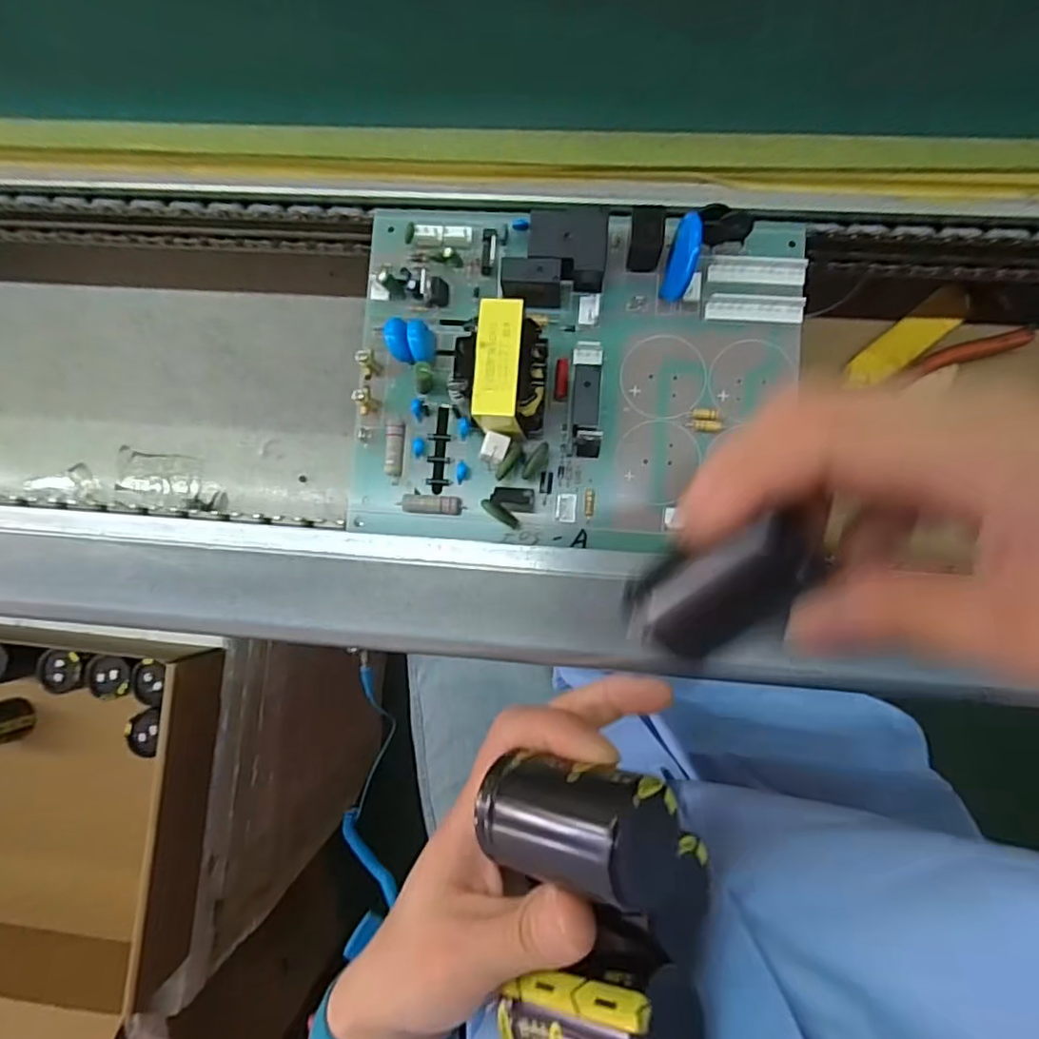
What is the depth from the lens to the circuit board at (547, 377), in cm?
24.0
